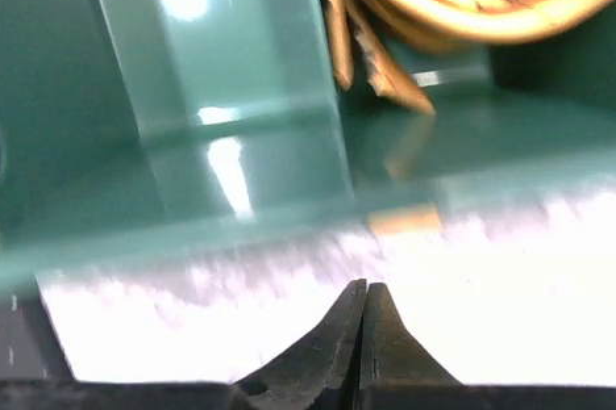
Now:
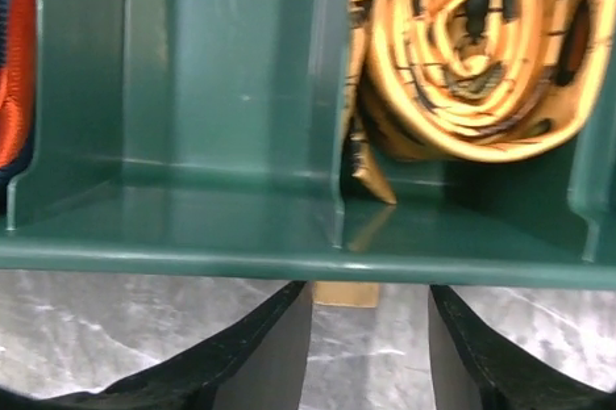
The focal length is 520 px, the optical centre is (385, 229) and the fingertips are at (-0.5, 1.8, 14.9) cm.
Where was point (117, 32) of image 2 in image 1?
out of view
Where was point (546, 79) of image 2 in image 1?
out of view
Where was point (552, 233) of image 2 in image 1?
out of view
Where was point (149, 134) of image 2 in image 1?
[154, 89]
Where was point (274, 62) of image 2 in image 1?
out of view
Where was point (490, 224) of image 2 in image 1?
[552, 107]
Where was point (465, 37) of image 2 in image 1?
out of view
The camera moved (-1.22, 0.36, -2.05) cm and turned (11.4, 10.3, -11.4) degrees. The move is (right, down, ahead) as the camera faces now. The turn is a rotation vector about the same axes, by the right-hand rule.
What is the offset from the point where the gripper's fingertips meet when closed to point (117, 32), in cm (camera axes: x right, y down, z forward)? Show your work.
In image 1: out of view, so can't triangulate
Depth by eye ≈ 15.0 cm
Right of the camera = (x - centre x) · depth / focal length = (117 - 385) · 15.0 / 520 = -7.7 cm
Down from the camera = (y - centre y) · depth / focal length = (32 - 229) · 15.0 / 520 = -5.7 cm
From the fingertips = (right, down, depth) - fingertips = (-7.7, -5.7, 15.0) - (-0.5, 1.8, 14.9) = (-7.2, -7.5, 0.1) cm
Is that point where the fingertips would close? no
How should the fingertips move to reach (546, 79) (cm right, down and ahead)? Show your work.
In image 1: out of view, so can't triangulate
Depth by eye ≈ 13.1 cm
Right of the camera = (x - centre x) · depth / focal length = (546 - 385) · 13.1 / 520 = 4.1 cm
Down from the camera = (y - centre y) · depth / focal length = (79 - 229) · 13.1 / 520 = -3.8 cm
From the fingertips = (right, down, depth) - fingertips = (4.1, -3.8, 13.1) - (-0.5, 1.8, 14.9) = (4.6, -5.6, -1.8) cm
Is that point where the fingertips would close? no
